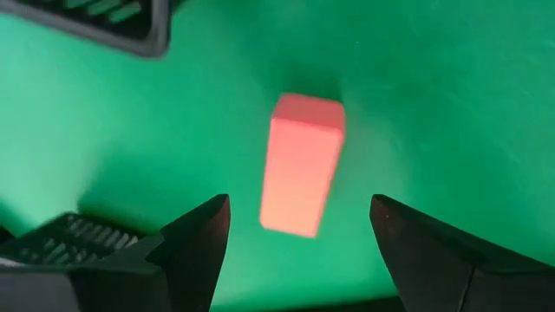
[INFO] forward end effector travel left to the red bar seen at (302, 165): 2 cm
